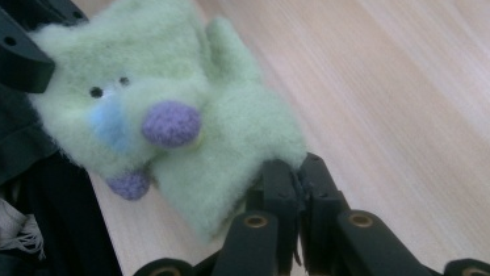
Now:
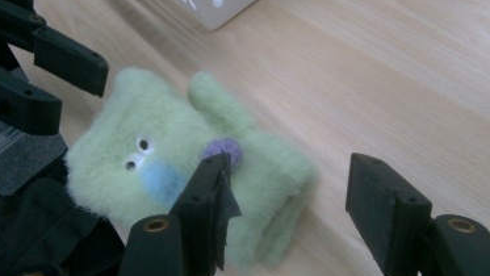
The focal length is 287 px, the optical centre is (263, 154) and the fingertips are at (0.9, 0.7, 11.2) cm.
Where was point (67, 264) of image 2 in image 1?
[19, 178]
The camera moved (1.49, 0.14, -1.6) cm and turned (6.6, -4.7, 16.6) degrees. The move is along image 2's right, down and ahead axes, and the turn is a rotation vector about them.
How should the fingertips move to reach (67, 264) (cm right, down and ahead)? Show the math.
Match in image 1: (19, 178)
Lens distortion: small
Corrected for the turn = (19, 178) rotated by (-6.6, 4.7, -16.6) degrees = (71, 273)
Shift in y = 273 - 264 = 9 px, too small to triangulate
Estimated depth ~ 24.8 cm
Right of the camera ~ -17.1 cm
Down from the camera ~ 9.6 cm
Offset = (right, down, depth) - fingertips = (-17.1, 9.6, 24.8) - (0.9, 0.7, 11.2) = (-18.0, 8.9, 13.6) cm
Between the fingers? no
